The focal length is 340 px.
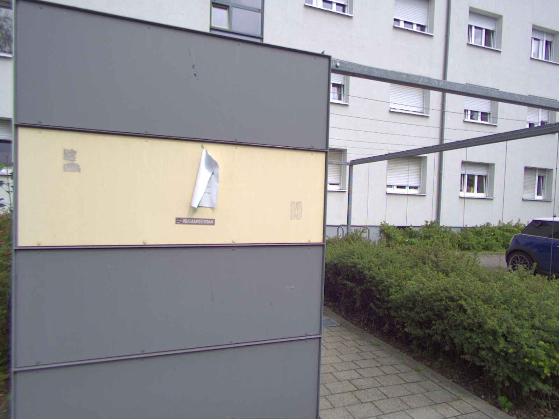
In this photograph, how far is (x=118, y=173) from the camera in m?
1.62

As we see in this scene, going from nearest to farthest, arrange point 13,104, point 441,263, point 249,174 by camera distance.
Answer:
point 13,104, point 249,174, point 441,263

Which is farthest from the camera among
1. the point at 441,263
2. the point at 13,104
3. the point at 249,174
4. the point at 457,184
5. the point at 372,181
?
the point at 457,184

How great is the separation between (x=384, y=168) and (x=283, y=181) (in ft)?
36.8

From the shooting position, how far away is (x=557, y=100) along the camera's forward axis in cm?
290

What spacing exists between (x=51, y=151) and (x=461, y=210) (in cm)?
1461

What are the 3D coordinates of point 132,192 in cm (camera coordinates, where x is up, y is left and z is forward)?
(8, 71, 164)

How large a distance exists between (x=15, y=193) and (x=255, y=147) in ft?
3.87

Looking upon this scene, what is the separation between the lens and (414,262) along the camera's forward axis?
4790mm

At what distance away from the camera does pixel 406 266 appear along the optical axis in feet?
15.5

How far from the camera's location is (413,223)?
13.0 meters

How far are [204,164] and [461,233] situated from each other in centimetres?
1202

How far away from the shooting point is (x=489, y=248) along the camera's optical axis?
459 inches

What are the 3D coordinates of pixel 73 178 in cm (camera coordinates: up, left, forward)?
(14, 96, 157)

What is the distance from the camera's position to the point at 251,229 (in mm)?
1927

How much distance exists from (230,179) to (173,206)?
0.33 m

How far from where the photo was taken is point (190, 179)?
1736mm

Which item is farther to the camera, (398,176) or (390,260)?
(398,176)

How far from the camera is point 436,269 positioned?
13.6ft

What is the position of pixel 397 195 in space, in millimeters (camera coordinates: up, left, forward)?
(502, -4242, 12544)

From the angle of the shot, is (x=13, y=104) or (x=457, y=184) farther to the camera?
(x=457, y=184)

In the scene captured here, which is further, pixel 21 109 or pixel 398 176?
pixel 398 176

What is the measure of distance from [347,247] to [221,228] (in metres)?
3.48
